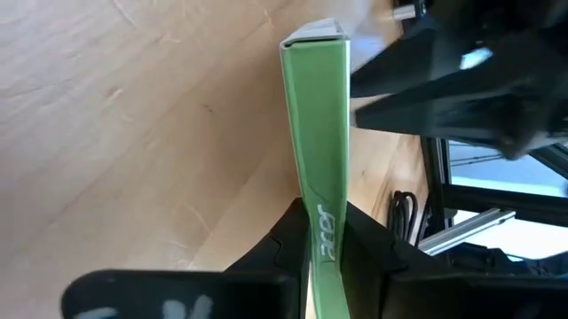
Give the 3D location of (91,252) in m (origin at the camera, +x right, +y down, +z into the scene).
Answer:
(-0.057, 0.026, 0.084)

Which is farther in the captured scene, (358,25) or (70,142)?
(358,25)

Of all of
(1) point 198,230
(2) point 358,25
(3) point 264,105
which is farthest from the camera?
(2) point 358,25

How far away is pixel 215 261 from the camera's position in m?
0.12

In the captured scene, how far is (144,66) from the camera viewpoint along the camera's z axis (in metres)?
0.09

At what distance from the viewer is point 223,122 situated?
118 mm

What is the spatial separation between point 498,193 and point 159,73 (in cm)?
48.3

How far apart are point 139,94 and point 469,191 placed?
1.585 ft

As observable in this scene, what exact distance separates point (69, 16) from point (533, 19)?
0.18 m

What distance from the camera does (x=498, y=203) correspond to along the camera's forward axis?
0.41 m

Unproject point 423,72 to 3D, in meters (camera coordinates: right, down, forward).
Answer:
(0.079, -0.053, 0.166)

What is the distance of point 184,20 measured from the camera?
0.330ft

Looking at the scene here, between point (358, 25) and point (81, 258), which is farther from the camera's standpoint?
point (358, 25)

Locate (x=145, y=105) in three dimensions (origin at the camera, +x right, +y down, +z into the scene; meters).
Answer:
(-0.046, -0.019, 0.093)

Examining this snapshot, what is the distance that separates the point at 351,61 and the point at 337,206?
0.489 ft

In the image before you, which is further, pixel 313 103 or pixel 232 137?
pixel 232 137

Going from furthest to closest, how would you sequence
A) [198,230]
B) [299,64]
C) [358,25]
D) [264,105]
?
[358,25], [264,105], [198,230], [299,64]

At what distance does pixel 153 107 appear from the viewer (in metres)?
0.10

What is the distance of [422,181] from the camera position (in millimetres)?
408

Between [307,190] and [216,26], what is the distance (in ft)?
0.25

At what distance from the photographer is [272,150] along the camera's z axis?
0.14 metres

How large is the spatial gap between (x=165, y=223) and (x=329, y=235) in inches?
2.28

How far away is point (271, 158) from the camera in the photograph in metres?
0.14
